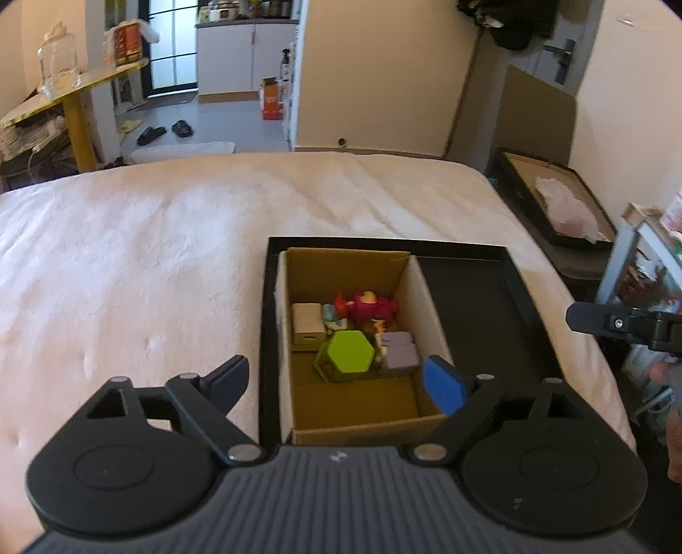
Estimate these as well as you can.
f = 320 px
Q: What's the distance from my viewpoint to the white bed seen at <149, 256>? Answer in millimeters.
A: 457
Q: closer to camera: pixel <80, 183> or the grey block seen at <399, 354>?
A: grey block seen at <399, 354>
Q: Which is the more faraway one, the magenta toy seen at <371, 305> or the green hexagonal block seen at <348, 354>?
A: magenta toy
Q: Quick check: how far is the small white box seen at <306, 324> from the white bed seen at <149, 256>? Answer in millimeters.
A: 303
